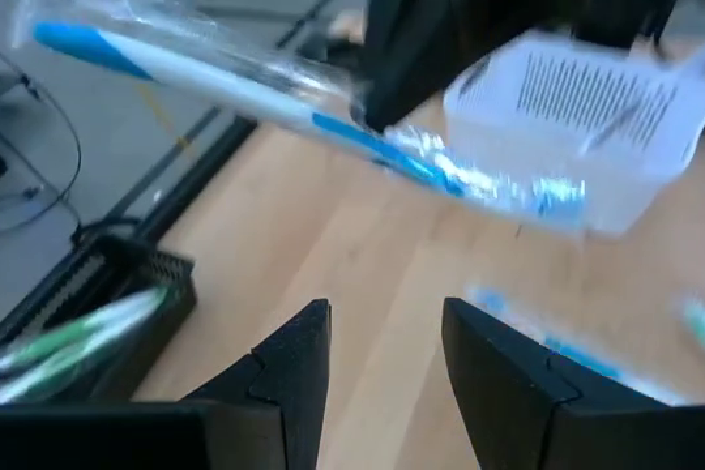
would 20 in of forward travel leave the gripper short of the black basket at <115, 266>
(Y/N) N.
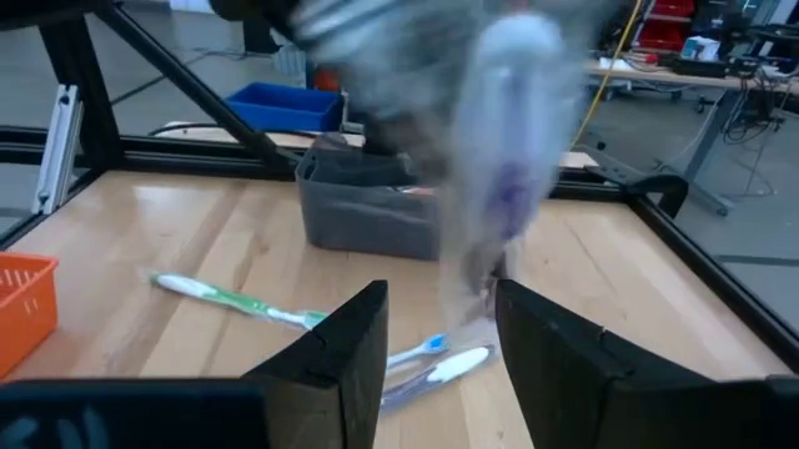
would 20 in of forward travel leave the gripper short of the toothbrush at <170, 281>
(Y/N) N.
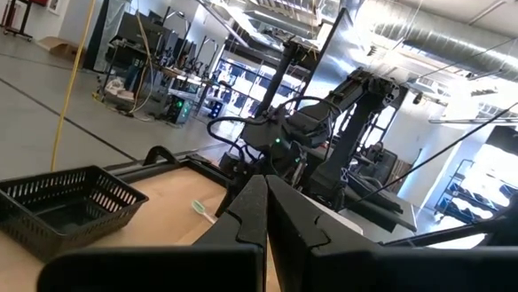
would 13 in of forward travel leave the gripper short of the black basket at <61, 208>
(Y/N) N.
